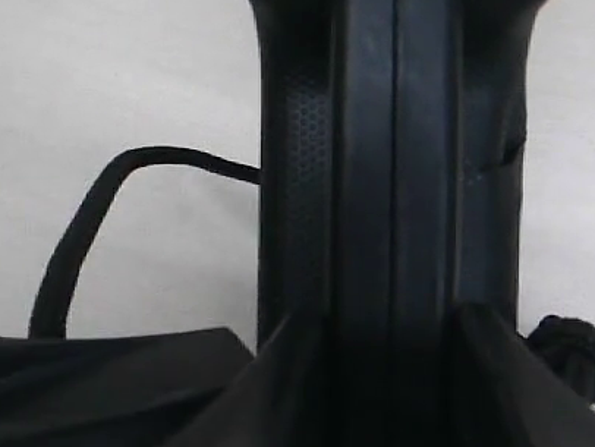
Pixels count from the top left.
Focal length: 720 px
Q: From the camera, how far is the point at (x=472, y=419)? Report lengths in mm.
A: 101 mm
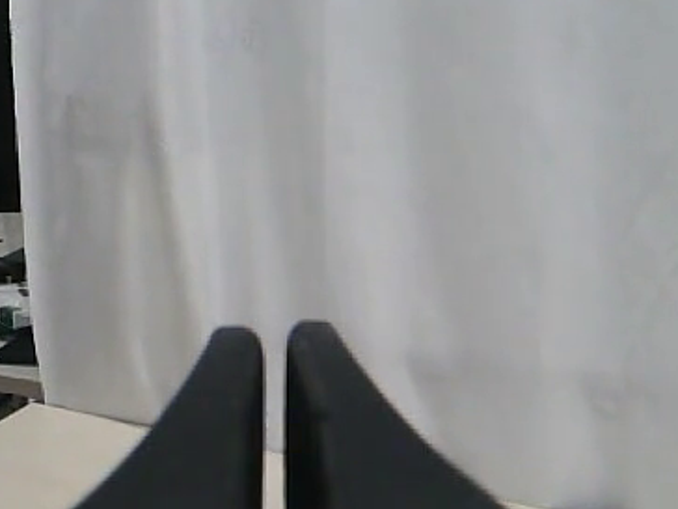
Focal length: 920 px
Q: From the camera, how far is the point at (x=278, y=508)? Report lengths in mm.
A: 111 mm
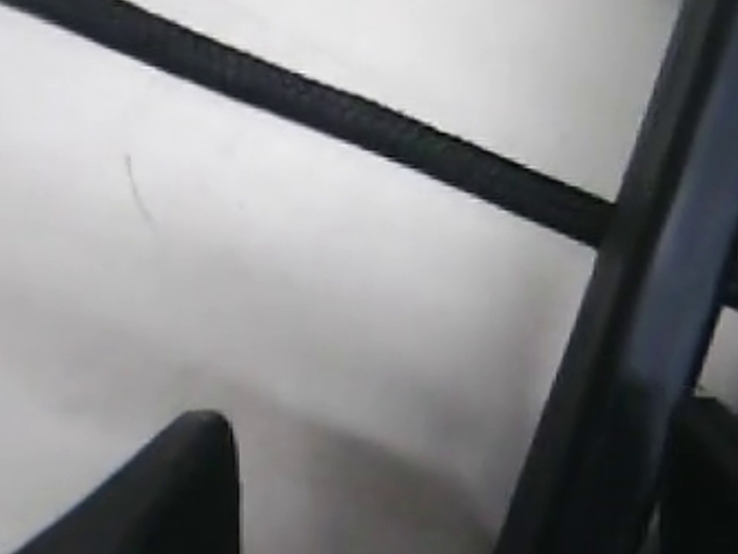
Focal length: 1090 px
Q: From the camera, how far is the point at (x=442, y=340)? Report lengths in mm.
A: 181 mm
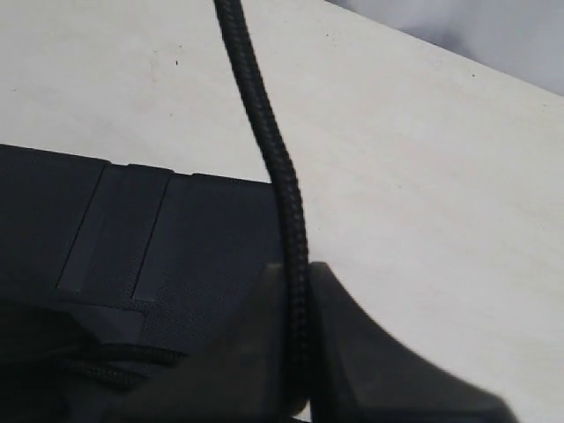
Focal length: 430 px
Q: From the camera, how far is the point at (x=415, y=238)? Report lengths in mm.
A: 317 mm
